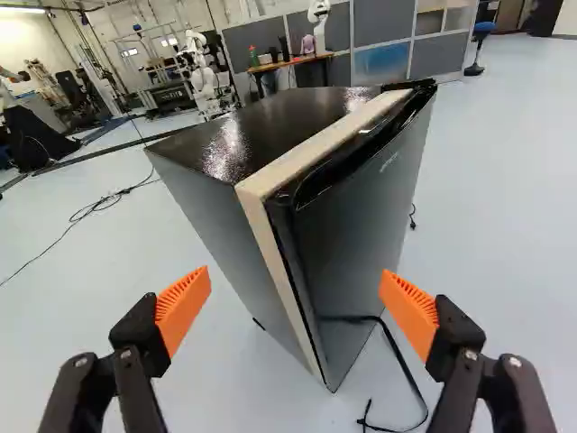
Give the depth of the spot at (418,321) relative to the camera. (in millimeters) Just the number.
128
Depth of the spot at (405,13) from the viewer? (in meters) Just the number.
2.762
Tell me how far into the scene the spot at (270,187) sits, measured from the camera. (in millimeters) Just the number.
239
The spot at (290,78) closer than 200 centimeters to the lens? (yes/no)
no
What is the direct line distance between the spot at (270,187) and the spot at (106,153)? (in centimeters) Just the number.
460.4
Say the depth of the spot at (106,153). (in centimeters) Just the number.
345.3
